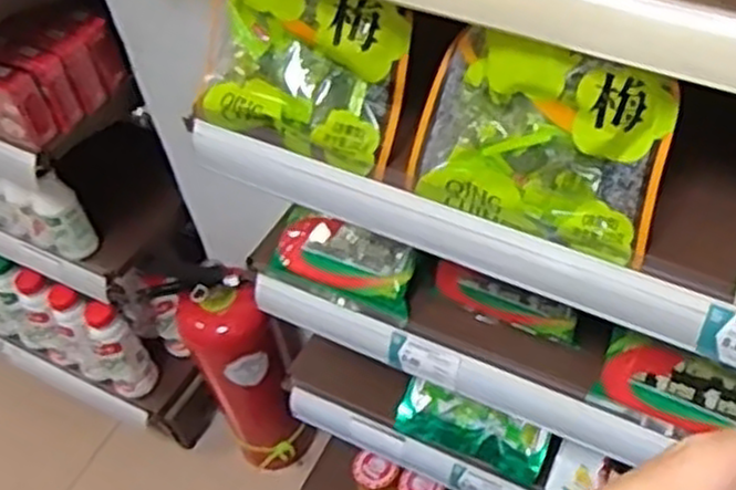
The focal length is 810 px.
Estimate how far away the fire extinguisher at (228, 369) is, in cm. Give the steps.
Opposite edges: (162, 256), (287, 467)
Real span ≈ 35.2 cm
Span in pixels = √((287 - 162)² + (467 - 256)²) = 245 px
Depth = focal length × real span / span in pixels = 810 × 35.2 / 245 = 116.4 cm
